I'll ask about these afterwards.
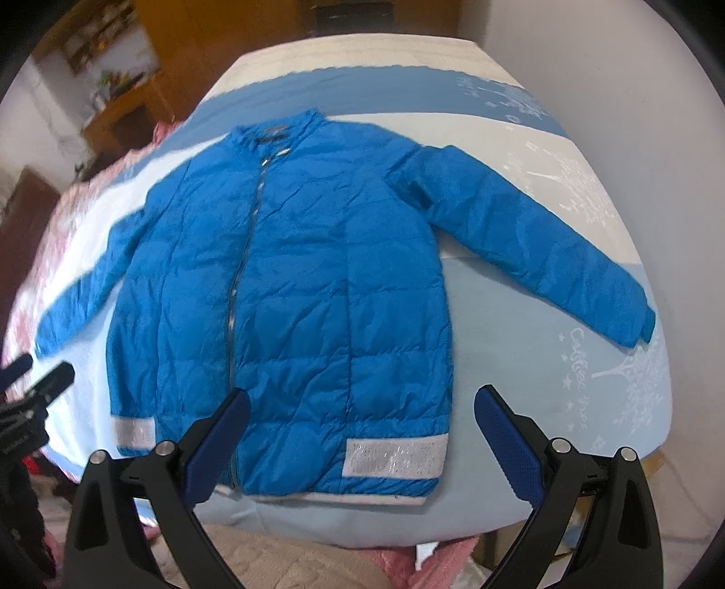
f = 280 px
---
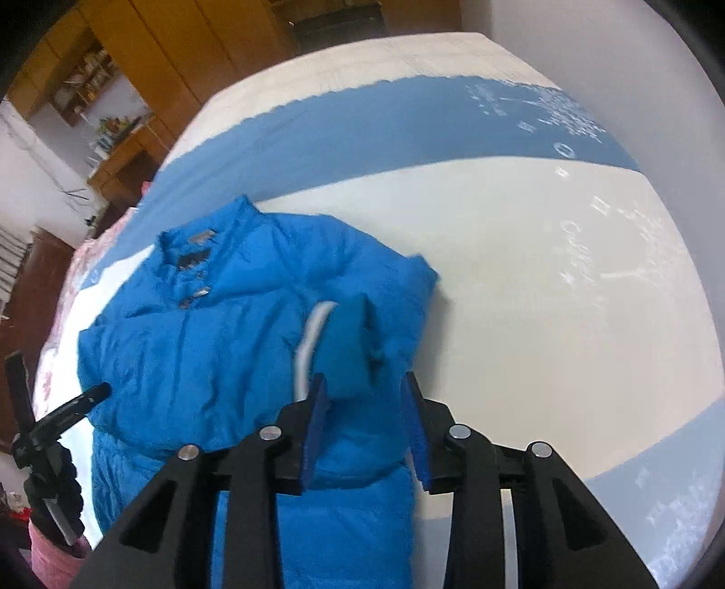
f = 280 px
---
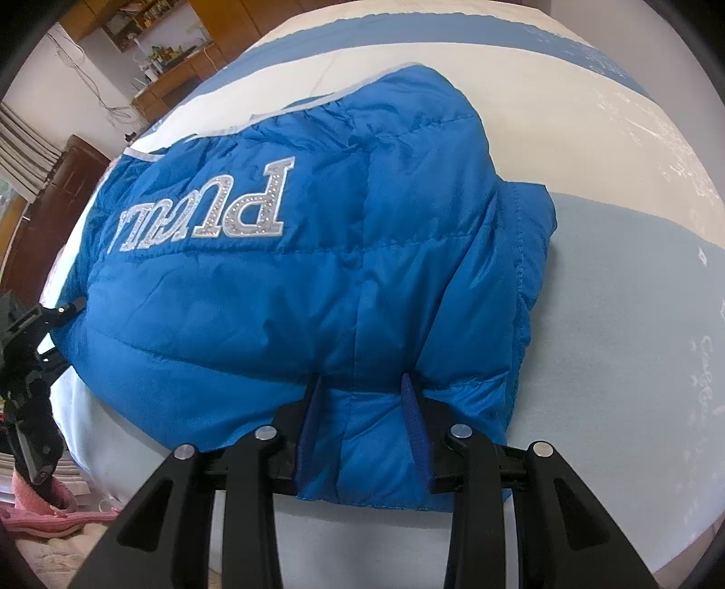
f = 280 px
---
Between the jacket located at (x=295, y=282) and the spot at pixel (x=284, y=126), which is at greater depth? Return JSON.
{"answer": "spot at pixel (x=284, y=126)"}
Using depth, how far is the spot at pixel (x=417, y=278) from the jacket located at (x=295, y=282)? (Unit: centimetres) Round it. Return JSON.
{"answer_cm": 5}
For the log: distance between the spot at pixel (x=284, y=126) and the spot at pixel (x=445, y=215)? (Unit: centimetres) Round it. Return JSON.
{"answer_cm": 13}
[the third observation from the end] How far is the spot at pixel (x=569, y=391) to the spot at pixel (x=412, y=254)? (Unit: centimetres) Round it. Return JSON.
{"answer_cm": 25}
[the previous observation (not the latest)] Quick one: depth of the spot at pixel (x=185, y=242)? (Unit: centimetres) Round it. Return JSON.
{"answer_cm": 32}
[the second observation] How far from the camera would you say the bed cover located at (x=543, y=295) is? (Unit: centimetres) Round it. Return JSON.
{"answer_cm": 20}
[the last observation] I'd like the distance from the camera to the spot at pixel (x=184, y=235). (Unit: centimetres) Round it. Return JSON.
{"answer_cm": 13}
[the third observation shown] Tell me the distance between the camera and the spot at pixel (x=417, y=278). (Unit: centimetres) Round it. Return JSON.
{"answer_cm": 10}
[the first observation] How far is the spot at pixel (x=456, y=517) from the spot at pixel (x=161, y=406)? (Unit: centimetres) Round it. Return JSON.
{"answer_cm": 35}
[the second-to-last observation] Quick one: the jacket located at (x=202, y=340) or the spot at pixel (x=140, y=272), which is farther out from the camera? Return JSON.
{"answer": "spot at pixel (x=140, y=272)"}
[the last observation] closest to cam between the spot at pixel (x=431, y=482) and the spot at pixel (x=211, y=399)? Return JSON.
{"answer": "spot at pixel (x=431, y=482)"}
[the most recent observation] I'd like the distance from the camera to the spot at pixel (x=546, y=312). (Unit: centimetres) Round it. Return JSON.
{"answer_cm": 13}
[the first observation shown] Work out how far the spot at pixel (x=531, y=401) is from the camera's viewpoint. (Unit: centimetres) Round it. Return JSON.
{"answer_cm": 25}
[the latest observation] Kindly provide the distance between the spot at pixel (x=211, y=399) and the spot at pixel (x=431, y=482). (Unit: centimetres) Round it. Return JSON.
{"answer_cm": 10}
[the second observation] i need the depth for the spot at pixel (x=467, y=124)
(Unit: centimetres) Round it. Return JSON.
{"answer_cm": 31}
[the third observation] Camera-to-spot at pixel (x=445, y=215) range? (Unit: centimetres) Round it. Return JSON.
{"answer_cm": 10}
